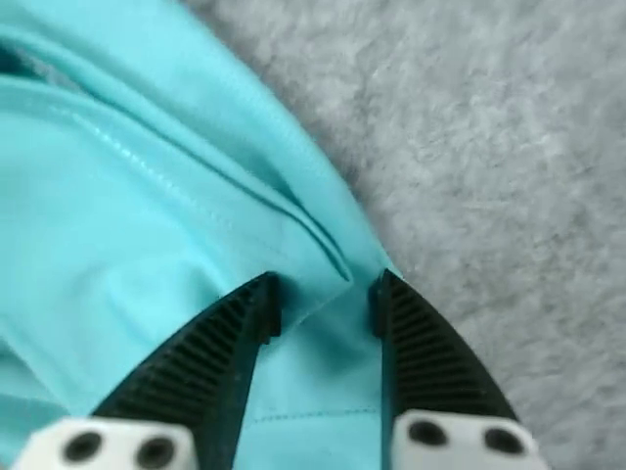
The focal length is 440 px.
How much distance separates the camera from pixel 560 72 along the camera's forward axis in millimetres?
98

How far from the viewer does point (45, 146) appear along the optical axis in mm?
113

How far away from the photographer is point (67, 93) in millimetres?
105

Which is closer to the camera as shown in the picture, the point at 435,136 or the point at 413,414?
the point at 413,414

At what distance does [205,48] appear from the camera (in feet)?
0.322

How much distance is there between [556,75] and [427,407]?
0.076 m

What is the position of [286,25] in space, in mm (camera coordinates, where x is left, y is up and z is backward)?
(5, 44, -97)

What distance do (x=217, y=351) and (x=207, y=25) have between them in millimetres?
72

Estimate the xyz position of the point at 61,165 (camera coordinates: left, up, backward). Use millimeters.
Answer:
(64, 16, -116)

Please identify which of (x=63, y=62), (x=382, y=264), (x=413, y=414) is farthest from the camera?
(x=382, y=264)

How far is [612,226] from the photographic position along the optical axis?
0.117 m

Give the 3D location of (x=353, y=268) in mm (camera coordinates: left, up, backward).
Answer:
(-13, -11, -122)

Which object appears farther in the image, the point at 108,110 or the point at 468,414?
the point at 108,110

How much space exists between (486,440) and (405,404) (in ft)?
0.049

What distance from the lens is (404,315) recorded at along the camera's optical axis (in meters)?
0.107

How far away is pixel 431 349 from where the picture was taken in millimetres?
97

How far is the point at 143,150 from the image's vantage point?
0.111 m

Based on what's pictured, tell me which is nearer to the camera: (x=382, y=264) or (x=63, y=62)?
(x=63, y=62)

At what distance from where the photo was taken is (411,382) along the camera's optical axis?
0.088m

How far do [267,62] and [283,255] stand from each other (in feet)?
0.164

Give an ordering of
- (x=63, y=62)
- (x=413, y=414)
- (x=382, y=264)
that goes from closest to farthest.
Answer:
(x=413, y=414), (x=63, y=62), (x=382, y=264)

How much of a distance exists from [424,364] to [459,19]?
73 mm

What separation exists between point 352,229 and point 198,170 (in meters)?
0.042
